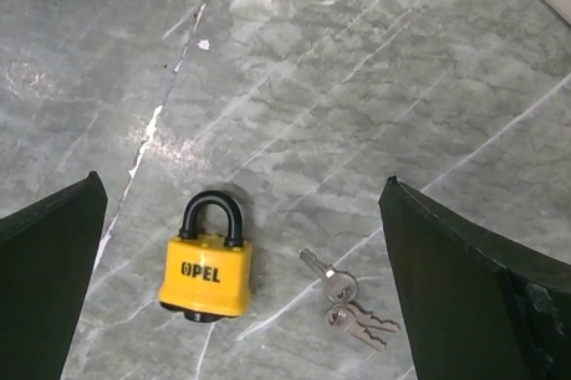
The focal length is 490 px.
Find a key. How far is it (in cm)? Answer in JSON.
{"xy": [341, 319], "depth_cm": 27.8}
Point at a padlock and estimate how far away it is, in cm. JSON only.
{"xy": [205, 282], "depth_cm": 25.8}
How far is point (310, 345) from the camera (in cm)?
28.6
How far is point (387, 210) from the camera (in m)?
0.144
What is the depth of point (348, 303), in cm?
27.7
